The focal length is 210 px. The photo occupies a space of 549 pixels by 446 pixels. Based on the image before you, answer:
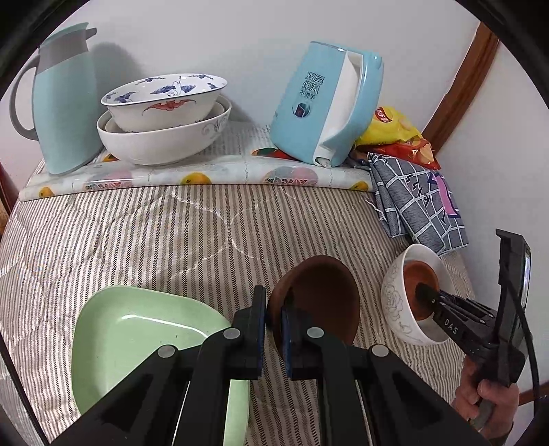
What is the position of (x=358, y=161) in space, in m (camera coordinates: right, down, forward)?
(0.165, -0.143, 0.351)

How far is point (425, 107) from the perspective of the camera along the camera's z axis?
0.386 metres

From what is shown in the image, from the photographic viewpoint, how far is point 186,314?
138 mm

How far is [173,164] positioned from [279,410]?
29.8 cm

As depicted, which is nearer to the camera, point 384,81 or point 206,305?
point 206,305

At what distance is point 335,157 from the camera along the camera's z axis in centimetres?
31.1

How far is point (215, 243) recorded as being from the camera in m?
0.216

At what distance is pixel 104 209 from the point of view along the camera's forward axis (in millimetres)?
198

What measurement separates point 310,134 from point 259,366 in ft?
0.971

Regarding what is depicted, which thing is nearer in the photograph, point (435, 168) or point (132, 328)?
point (132, 328)

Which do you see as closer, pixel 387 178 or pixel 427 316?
pixel 427 316

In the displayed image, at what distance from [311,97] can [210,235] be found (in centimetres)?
23.0

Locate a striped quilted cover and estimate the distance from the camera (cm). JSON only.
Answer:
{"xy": [171, 240], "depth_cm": 20.4}

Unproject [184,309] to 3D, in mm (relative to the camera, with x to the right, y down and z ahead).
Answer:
(-61, 51, 136)

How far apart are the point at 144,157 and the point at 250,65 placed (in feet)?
0.843

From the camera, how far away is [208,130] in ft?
0.703

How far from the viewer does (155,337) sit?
13.7 cm

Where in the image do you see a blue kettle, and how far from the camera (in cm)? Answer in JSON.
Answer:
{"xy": [326, 102], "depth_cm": 23.7}

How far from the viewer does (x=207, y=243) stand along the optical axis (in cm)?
21.3

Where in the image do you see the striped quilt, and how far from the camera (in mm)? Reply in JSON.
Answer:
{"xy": [137, 233], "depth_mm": 197}
